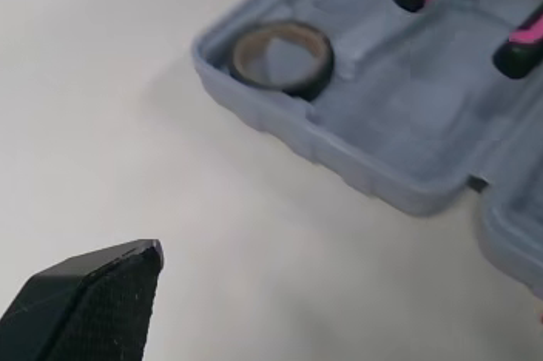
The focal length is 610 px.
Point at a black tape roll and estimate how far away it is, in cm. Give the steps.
Pixel: (252, 43)
Edge pixels: (233, 43), (333, 68)
Size in pixels = √((333 − 233)² + (68 − 43)²) = 103 px
Real size ≈ 4.4 cm
Distance = focal length × real size / size in pixels = 610 × 4.4 / 103 = 26.1 cm
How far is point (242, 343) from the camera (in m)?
0.191
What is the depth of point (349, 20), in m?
0.271
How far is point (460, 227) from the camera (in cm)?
21.4
